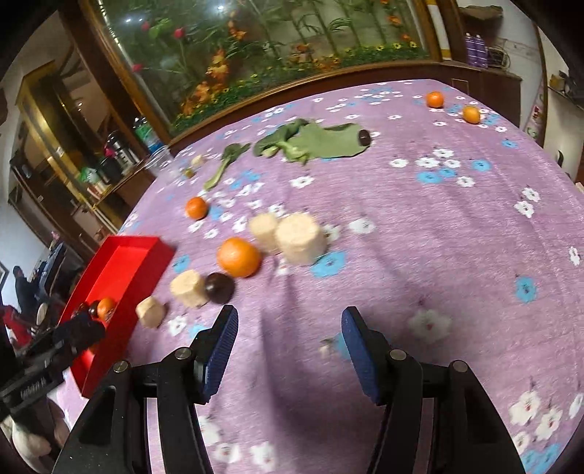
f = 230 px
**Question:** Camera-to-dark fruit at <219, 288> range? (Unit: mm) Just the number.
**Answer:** 175

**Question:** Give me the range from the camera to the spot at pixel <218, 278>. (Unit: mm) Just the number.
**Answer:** 179

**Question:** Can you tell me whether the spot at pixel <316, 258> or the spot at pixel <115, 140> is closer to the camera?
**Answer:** spot at pixel <316, 258>

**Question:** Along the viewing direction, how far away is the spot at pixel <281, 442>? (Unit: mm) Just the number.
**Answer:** 100

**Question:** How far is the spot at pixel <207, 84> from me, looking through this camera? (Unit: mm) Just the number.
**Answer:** 993

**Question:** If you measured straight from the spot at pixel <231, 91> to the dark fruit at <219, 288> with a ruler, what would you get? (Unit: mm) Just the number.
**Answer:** 1348

